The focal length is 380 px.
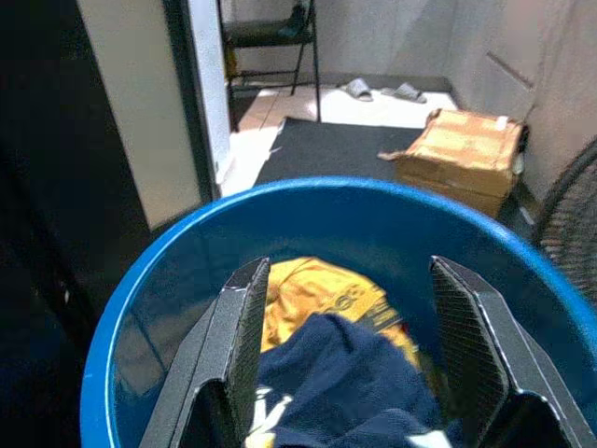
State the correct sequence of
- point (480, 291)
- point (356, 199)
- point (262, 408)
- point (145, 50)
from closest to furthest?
point (480, 291) → point (262, 408) → point (356, 199) → point (145, 50)

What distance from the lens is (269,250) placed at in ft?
1.195

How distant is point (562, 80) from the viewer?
3.278 feet

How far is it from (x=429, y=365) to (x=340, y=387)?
0.125 meters

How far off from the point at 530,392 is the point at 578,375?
21.1 cm

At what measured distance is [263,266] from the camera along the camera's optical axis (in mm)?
115

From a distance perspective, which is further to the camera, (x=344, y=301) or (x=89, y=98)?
(x=344, y=301)

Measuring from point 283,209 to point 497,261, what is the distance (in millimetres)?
182

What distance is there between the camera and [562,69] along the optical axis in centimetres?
100.6

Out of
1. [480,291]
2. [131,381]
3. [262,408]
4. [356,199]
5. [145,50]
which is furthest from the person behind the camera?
[145,50]

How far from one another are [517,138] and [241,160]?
0.891m

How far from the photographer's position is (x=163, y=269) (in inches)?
10.60

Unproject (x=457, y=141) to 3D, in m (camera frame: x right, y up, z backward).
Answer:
(0.448, 0.240, -1.091)

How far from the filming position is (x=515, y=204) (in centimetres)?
117.8

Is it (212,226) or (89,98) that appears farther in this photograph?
(212,226)

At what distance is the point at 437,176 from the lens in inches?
40.92

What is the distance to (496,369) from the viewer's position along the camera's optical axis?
0.234 feet

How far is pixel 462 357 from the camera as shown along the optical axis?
3.42 inches

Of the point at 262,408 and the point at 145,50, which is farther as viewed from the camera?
the point at 145,50

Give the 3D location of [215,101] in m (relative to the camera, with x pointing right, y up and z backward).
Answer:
(-0.241, 0.345, -1.063)

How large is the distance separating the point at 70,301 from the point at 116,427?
0.102 m

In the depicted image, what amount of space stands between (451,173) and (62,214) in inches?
38.16

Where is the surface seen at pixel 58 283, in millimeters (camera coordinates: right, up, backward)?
(-148, -35, -232)
